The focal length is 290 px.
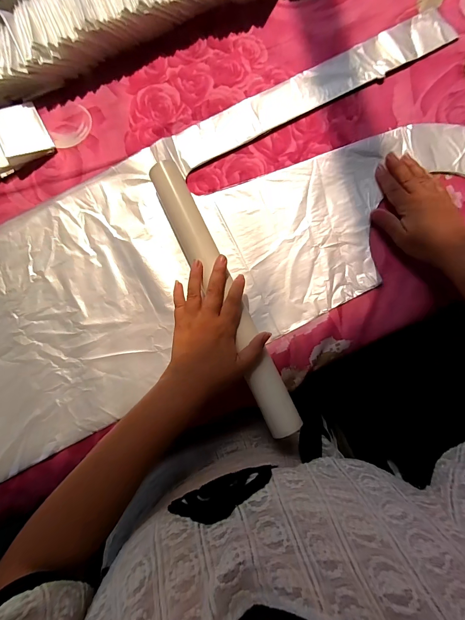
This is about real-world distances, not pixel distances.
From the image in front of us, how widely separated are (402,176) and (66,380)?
0.50 meters

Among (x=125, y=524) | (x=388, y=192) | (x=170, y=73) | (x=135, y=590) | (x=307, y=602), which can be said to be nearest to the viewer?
(x=307, y=602)

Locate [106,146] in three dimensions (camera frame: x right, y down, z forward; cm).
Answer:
(-17.6, -22.7, 40.5)

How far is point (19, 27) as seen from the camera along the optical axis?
377mm

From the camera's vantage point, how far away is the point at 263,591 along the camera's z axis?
190mm

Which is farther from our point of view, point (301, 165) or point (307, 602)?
point (301, 165)

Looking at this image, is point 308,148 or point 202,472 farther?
point 308,148

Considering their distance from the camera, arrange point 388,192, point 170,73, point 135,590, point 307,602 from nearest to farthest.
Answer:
1. point 307,602
2. point 135,590
3. point 388,192
4. point 170,73

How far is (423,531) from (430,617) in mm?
56

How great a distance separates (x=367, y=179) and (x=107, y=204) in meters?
0.35

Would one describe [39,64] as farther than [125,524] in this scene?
Yes

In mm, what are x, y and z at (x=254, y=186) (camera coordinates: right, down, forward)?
(29, -164, 387)

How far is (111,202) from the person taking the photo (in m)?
0.40

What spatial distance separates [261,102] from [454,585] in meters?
0.51

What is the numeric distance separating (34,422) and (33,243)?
23.5 cm

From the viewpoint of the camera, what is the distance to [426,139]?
1.247 feet

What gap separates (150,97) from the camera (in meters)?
0.41

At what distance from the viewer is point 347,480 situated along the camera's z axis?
266 mm

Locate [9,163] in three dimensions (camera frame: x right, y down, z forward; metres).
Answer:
(-0.302, -0.199, 0.395)

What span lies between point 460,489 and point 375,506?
6.9cm

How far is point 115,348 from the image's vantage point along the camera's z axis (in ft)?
1.25

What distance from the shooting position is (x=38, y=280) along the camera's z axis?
0.39 m

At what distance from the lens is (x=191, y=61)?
411 mm
